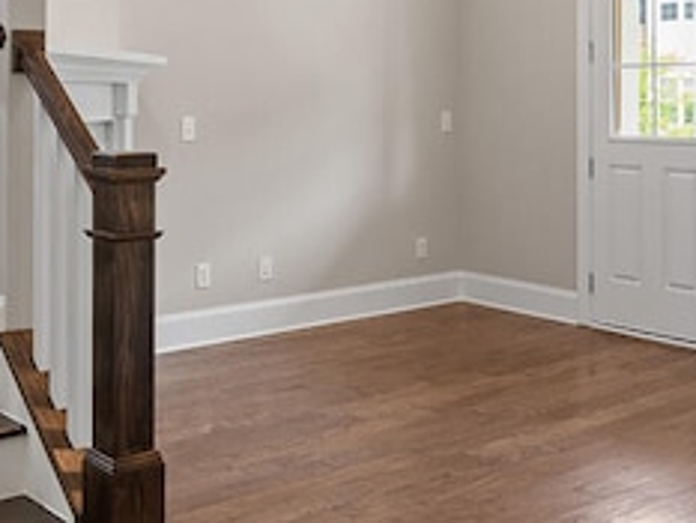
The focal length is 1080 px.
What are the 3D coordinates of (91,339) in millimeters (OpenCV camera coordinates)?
(-672, 195, 2871)

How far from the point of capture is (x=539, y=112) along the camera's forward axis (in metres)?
6.24

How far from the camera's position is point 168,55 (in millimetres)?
5293

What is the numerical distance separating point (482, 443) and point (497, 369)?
1.10m

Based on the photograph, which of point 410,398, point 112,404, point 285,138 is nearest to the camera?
point 112,404

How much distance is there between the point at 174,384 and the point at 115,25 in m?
1.67

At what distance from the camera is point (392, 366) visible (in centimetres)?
524

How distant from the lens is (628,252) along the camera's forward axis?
585cm

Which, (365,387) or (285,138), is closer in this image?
(365,387)

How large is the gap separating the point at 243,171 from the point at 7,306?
8.48 feet

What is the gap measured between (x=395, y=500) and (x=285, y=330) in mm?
2436

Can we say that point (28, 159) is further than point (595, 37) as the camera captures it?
No

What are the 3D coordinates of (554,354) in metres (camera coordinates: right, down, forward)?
(1.02, 0.44, 5.50)

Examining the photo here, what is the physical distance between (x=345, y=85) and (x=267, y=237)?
0.99 meters

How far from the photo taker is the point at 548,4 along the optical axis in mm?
6093

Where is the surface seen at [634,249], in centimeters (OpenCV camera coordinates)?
(152, -8, 582)

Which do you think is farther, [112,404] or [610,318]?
[610,318]

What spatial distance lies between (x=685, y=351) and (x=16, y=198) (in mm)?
3626

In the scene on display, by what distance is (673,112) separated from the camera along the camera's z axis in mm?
5604

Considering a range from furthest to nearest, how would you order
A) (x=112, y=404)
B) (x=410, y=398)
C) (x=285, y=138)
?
(x=285, y=138) → (x=410, y=398) → (x=112, y=404)

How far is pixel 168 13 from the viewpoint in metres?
5.27

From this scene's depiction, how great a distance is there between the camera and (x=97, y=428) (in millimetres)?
2773

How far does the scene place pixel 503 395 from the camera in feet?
15.7
